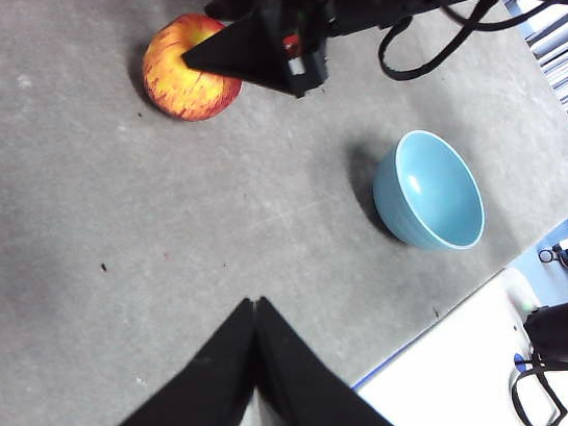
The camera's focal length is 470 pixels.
> Is the blue bowl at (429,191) on the left or right of the gripper as seen in the photo?
Right
> So how far away from us is the blue bowl in this picture? [mm]
Approx. 508 millimetres
